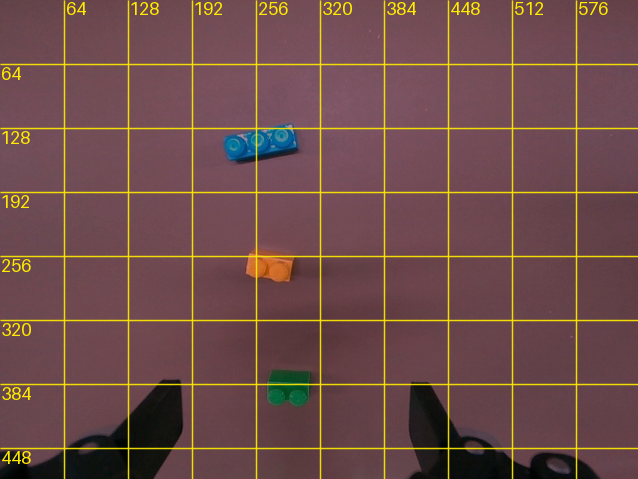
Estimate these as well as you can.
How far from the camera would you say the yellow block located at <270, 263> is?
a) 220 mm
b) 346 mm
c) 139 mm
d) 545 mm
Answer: d
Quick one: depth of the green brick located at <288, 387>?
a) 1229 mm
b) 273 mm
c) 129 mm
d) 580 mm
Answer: d
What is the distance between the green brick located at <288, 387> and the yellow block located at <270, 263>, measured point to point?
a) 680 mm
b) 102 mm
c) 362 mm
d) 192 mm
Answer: d
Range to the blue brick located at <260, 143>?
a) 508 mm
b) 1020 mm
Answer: a
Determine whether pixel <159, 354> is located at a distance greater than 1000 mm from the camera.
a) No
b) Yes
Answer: a
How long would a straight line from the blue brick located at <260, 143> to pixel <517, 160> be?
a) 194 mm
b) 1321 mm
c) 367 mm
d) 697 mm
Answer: c
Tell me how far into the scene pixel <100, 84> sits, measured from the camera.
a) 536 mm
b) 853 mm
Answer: a
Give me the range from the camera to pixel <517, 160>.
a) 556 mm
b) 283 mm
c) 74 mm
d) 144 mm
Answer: a
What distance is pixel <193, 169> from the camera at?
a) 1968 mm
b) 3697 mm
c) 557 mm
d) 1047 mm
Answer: c
